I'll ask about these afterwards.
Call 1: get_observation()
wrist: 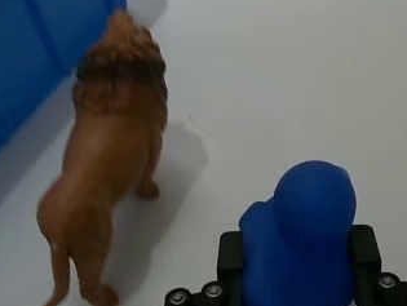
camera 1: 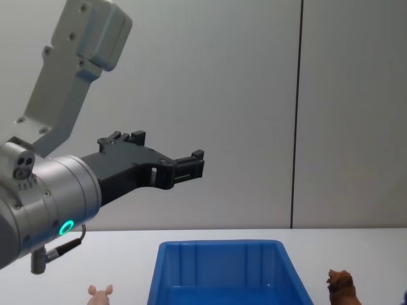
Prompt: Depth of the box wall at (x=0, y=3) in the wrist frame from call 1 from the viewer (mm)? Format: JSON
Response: {"value_mm": 209}

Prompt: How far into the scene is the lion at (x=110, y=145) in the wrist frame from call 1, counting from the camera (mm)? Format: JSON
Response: {"value_mm": 174}

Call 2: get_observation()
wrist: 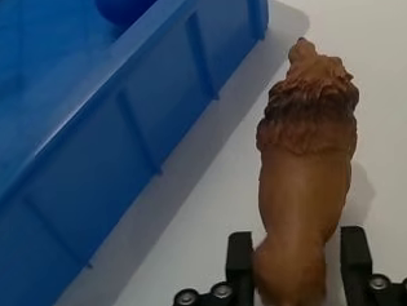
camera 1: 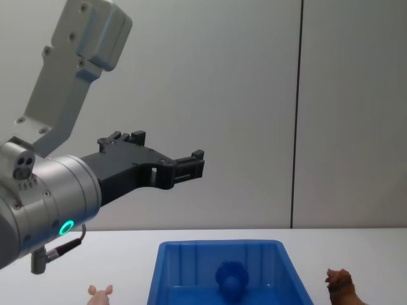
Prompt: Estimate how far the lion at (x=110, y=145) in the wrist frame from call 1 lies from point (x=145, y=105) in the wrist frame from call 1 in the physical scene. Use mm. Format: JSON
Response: {"value_mm": 19}

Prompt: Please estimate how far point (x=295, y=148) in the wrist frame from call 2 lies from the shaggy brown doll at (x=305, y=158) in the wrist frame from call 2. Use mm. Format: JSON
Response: {"value_mm": 5}

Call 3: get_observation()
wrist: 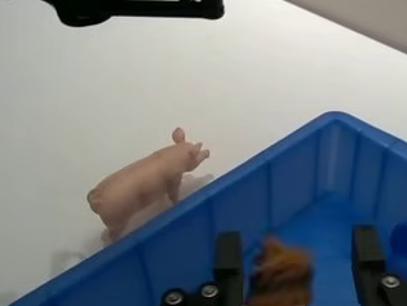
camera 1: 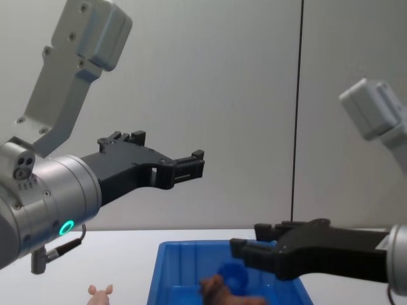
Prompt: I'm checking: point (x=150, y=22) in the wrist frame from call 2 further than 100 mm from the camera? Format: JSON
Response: {"value": true}

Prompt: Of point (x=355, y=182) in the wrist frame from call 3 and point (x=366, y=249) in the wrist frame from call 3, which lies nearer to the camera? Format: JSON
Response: {"value": "point (x=366, y=249) in the wrist frame from call 3"}

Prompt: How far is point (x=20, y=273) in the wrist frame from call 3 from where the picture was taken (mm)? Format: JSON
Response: {"value_mm": 363}

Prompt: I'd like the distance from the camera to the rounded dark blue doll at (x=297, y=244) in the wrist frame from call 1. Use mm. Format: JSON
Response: {"value_mm": 152}

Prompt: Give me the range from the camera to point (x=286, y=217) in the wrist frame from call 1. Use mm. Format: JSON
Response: {"value_mm": 152}

